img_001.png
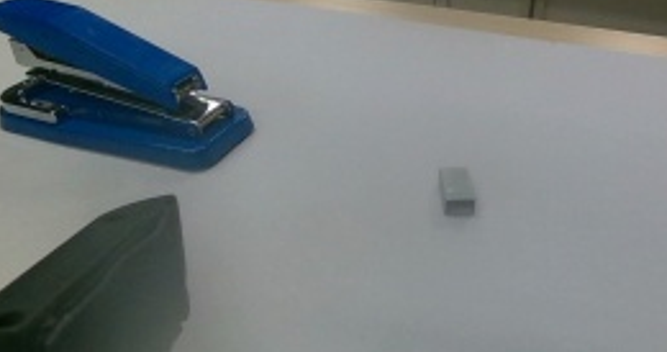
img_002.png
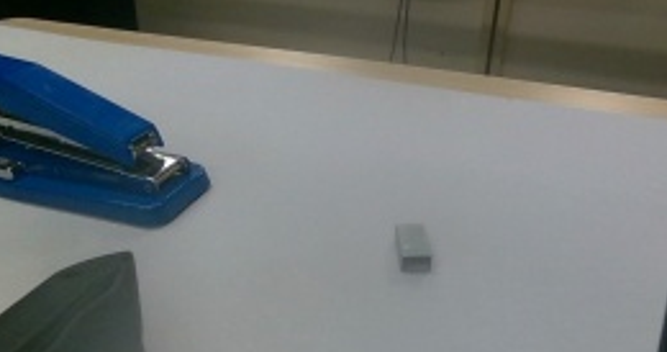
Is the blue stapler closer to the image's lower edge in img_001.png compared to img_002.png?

No

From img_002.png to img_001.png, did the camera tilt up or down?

Down

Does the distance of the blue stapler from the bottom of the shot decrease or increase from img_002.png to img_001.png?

Increase

